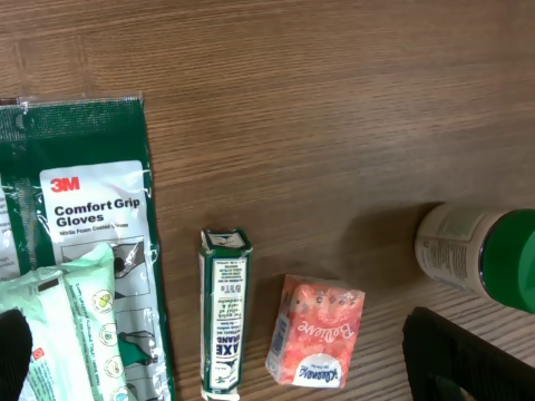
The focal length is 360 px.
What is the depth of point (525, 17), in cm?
30.4
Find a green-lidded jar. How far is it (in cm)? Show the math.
Pixel: (497, 252)
Edge pixels: (493, 298), (499, 209)
Size in the image = √((499 − 493)² + (298 − 209)²) = 89 px
Real size ≈ 5.9 cm
Distance = focal length × real size / size in the image = 360 × 5.9 / 89 = 23.9 cm
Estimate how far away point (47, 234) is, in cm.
21.6
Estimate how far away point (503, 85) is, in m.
0.304
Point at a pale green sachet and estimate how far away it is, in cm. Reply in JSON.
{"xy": [33, 294], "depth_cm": 18.9}
